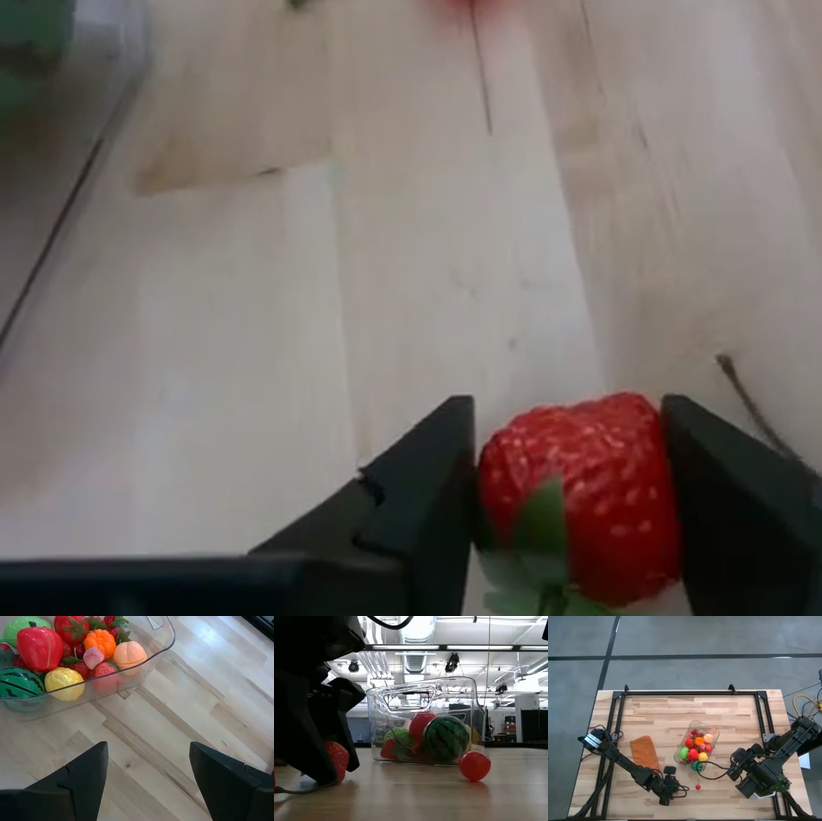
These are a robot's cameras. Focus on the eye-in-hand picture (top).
> The leafy green cap at (539, 545) — depth? Tell me briefly.
It's about 8.7cm away.
> In terms of distance from the camera, by what margin does the red strawberry at (573, 497) exceed the spot at (324, 540)? Tell me briefly.
2.4cm, approximately.
> In this image, which is closer: the spot at (807, 521) or the spot at (176, 282)? Tell me briefly.
It's the spot at (807, 521).
> What's the distance to the spot at (176, 533) from the camera position? Tell me briefly.
12.2cm, roughly.
> Estimate depth: the spot at (44, 505). Tell me briefly.
It's 12.9cm away.
> What's the z-distance of the spot at (345, 433) from the camera? Tell me briefly.
The camera is 12.0cm from the spot at (345, 433).
> Quick one: depth of the spot at (663, 82)? Tell me briefly.
Approximately 12.6cm.
> How far does the leafy green cap at (539, 545) sit from the red strawberry at (573, 497)? Tell me briefly.
They're about 0.8cm apart.
